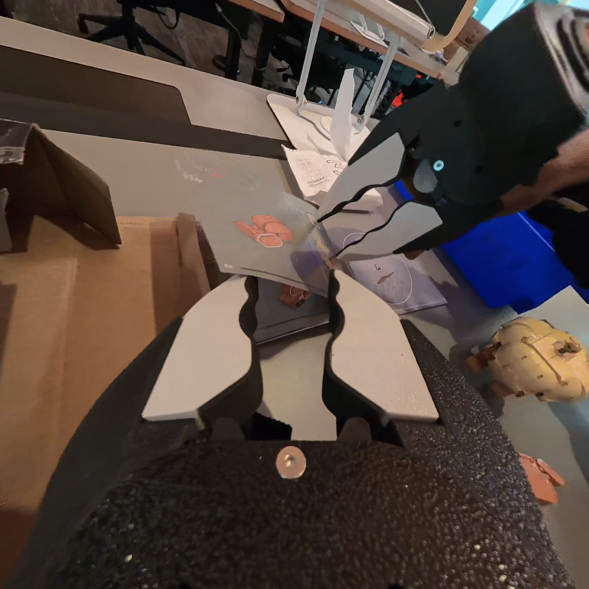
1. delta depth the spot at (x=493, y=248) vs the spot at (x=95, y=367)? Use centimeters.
17.3 centimetres.
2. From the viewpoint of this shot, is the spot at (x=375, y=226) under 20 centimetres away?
No.
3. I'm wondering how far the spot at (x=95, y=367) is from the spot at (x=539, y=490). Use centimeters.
35.5 centimetres.
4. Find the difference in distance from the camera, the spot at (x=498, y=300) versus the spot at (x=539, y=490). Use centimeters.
13.5 centimetres.
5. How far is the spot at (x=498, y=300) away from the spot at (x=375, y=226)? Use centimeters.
19.7 centimetres.
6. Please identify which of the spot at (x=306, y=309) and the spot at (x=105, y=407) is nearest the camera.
The spot at (x=105, y=407).
